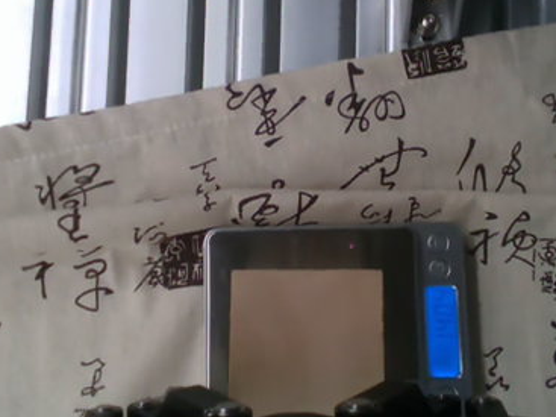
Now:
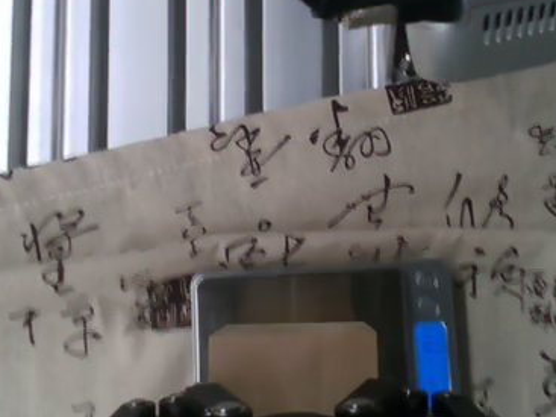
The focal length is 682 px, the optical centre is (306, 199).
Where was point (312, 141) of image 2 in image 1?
[327, 103]
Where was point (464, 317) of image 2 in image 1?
[475, 284]
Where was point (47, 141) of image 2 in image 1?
[66, 95]
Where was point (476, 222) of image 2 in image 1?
[488, 187]
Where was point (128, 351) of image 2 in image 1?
[139, 306]
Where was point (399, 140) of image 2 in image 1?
[413, 104]
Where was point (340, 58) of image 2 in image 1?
[357, 21]
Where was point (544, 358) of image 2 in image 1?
[555, 328]
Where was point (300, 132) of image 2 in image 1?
[316, 94]
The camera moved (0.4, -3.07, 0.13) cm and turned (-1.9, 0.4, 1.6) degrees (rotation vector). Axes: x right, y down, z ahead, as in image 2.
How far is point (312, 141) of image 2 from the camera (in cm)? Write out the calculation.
Same point in image 1: (327, 103)
Lens distortion: small
Without the rotation = (327, 103) rotated by (1.9, -0.4, -1.6) degrees = (319, 79)
Disparity in y = 79 - 141 = -62 px
Pixels from centre = 79 - 199 = -120 px
Depth = (focal length · move down - pixels from centre · move ahead) / disparity = (682 · (-3.07) - (-120) · 0.13) / (-62) = (-2093.74 - (-15.6)) / (-62) = -2078.14 / (-62) = 33.5 cm
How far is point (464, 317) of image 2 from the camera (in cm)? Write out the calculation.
Same point in image 1: (475, 284)
Lens distortion: small
Without the rotation = (475, 284) rotated by (1.9, -0.4, -1.6) degrees = (471, 256)
Disparity in y = 256 - 317 = -61 px
Pixels from centre = 256 - 199 = 57 px
Depth = (focal length · move down - pixels from centre · move ahead) / disparity = (682 · (-3.07) - 57 · 0.13) / (-61) = (-2093.74 - 7.41) / (-61) = -2101.15 / (-61) = 34.4 cm
